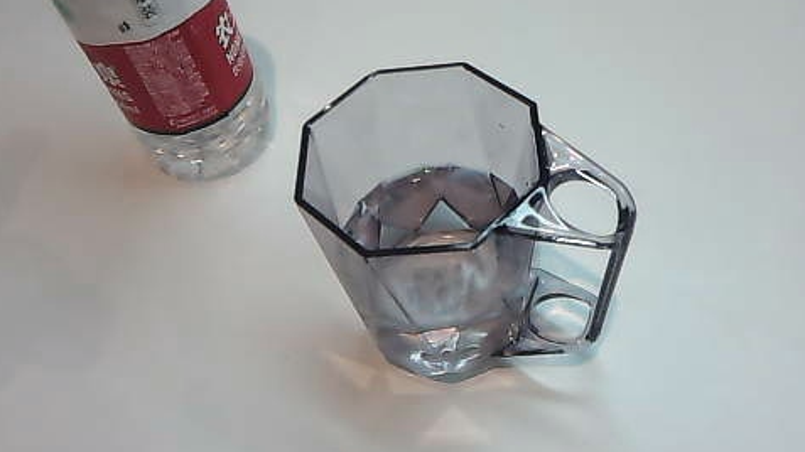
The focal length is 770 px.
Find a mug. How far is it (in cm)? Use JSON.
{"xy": [429, 172], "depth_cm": 29.3}
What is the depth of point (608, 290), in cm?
25.4
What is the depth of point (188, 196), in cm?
37.2
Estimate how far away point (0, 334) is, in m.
0.335
